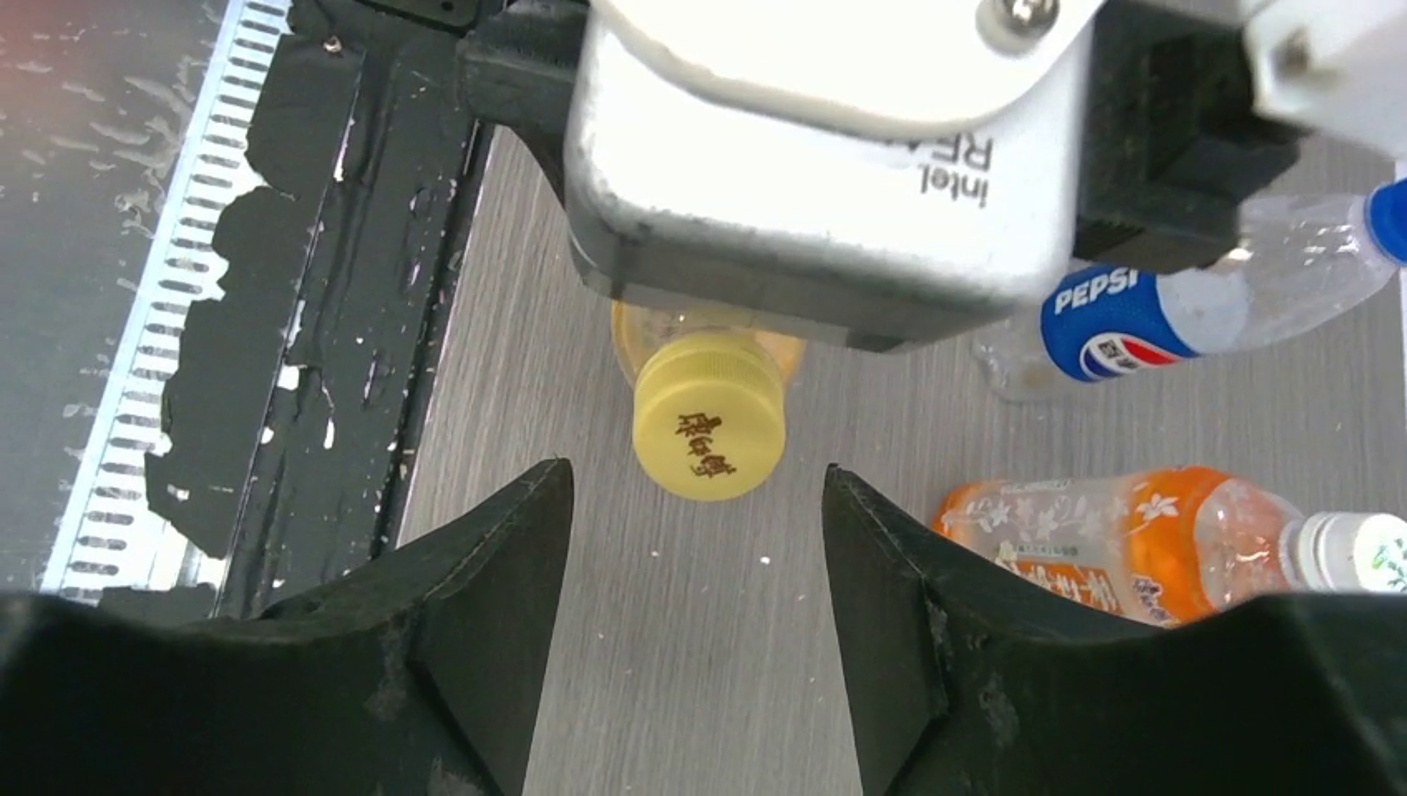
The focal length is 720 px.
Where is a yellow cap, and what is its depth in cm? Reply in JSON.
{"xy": [710, 422], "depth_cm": 13.4}
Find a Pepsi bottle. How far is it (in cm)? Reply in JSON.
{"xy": [1125, 322], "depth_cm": 34.2}
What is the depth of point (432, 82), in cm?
38.7
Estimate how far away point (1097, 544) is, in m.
0.298
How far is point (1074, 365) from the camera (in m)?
0.383
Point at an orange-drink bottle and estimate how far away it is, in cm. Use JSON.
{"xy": [1165, 543], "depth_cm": 26.7}
